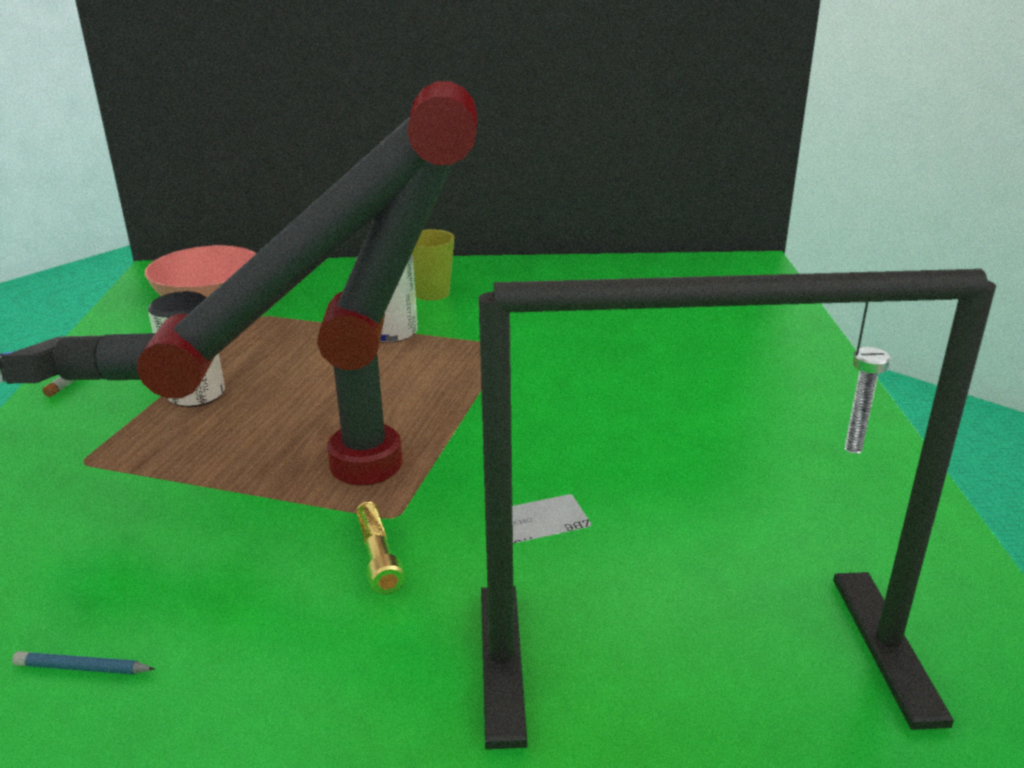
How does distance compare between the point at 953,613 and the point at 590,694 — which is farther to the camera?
the point at 953,613

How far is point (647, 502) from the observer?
0.911 meters

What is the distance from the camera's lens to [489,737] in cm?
65.2

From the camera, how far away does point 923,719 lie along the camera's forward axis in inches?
26.11

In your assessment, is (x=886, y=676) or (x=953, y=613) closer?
(x=886, y=676)

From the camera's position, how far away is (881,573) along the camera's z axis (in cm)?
81.6

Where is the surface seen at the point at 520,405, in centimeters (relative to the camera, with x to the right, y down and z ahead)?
(1.0, 2.5, 107.8)

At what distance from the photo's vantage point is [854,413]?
625 mm

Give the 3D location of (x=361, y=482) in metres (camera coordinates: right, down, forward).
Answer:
(-0.152, 0.099, 0.933)

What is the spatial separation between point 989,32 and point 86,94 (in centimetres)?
327.2

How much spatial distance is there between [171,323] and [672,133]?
2.836 feet

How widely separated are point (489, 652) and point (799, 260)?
2635mm

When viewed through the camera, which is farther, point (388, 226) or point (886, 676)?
point (388, 226)

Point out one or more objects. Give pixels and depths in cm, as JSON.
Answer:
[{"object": "pen", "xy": [79, 663], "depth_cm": 72.1}]

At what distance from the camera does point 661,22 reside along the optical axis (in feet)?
4.417

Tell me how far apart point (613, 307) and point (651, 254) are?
94.8 centimetres

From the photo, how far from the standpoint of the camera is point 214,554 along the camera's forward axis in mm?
849

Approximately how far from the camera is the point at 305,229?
2.646ft
